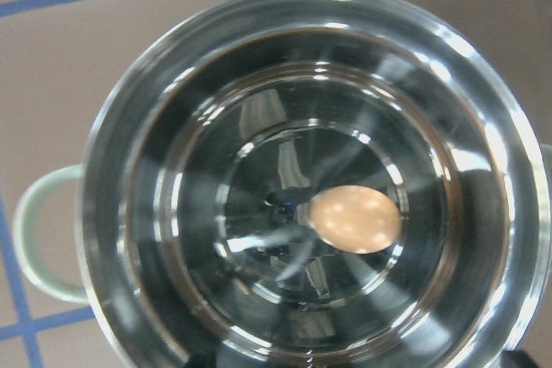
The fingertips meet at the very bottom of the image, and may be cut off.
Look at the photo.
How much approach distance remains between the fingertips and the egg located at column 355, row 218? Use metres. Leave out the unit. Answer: 0.117
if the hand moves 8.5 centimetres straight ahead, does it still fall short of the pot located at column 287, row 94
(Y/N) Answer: Y
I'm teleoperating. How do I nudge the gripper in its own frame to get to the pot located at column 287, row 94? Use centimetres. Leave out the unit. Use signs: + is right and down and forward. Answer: (-3.3, -10.6, 15.1)
